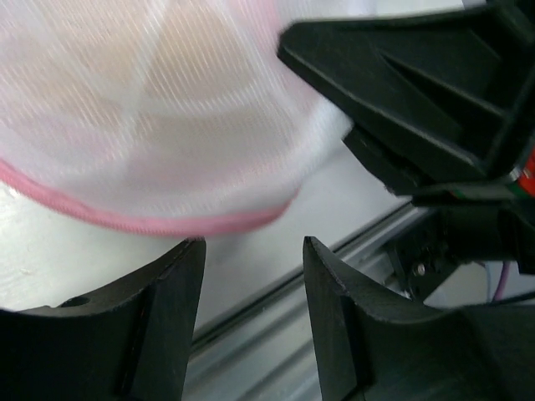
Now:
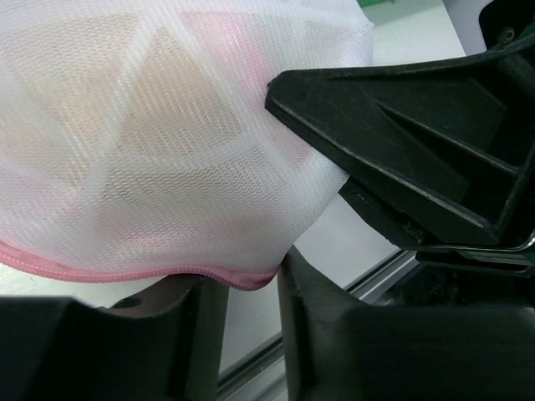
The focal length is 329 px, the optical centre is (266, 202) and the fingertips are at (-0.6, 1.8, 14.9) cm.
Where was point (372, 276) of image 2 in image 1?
[367, 233]
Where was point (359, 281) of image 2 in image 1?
[354, 236]
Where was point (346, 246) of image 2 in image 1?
[343, 202]
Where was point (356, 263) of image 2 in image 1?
[352, 219]
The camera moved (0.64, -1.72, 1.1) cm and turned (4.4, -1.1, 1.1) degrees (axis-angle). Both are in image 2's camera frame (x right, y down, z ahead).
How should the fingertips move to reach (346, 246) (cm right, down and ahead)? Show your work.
In image 1: (343, 202)
Lens distortion: small
Corrected for the turn = (343, 202) rotated by (-4.4, 1.1, -1.1) degrees = (350, 226)
Disparity in y = 226 − 246 = -20 px
Pixels from centre = 226 − 202 = 24 px
Depth = (focal length × move down − pixels from centre × move ahead) ÷ disparity = (329 × (-1.72) − 24 × 1.1) ÷ (-20) = (-565.88 − 26.4) ÷ (-20) = -592.28 ÷ (-20) = 29.6 cm
Right of the camera = (x − centre x) × depth ÷ focal length = (346 − 266) × 29.6 ÷ 329 = 7.2 cm
Down from the camera = (y − centre y) × depth ÷ focal length = (246 − 202) × 29.6 ÷ 329 = 4.0 cm
Offset = (right, down, depth) − fingertips = (7.2, 4.0, 29.6) − (-0.6, 1.8, 14.9) = (7.8, 2.2, 14.7) cm
Between the fingers? no
